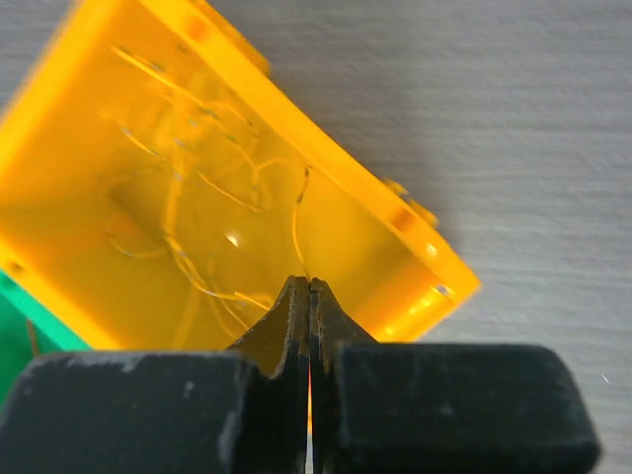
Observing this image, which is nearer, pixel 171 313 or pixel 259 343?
pixel 259 343

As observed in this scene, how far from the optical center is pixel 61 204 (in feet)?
0.57

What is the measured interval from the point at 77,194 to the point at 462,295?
18.2 cm

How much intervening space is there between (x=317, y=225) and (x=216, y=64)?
0.10m

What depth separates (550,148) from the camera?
0.606ft

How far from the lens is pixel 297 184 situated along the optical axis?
202 millimetres

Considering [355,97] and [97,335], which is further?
[355,97]

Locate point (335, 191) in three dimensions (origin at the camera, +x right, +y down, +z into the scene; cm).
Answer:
(0.9, -2.5, 20.0)

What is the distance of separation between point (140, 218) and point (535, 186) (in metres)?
0.21

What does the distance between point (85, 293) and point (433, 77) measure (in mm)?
181

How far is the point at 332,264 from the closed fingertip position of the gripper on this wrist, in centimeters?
6.1

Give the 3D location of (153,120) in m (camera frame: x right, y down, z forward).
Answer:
(-0.082, -0.059, 0.193)

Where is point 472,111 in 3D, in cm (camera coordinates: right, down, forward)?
(7.5, -6.2, 18.6)

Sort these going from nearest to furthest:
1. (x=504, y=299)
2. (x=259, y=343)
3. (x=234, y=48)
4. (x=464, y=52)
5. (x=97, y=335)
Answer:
(x=259, y=343) < (x=234, y=48) < (x=97, y=335) < (x=464, y=52) < (x=504, y=299)

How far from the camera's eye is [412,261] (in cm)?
19.4

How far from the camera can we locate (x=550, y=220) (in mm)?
192

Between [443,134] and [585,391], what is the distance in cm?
16.0

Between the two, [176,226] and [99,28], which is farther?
[176,226]

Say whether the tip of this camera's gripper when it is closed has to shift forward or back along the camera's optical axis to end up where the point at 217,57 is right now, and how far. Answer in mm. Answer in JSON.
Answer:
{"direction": "back", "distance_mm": 29}

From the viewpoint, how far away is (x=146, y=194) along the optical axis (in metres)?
0.21

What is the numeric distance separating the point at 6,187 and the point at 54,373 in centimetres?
14.8

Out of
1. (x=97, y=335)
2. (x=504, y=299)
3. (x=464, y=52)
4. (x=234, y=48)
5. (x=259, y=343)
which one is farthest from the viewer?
(x=504, y=299)

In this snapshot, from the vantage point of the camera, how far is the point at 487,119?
186 millimetres

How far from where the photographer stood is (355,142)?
0.642 ft

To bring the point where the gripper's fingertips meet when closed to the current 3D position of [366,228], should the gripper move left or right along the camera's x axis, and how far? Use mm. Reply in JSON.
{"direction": "right", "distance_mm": 29}

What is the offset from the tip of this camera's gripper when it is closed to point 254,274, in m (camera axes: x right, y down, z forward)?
(-0.031, 0.001, 0.066)

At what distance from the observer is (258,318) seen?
21.6 cm
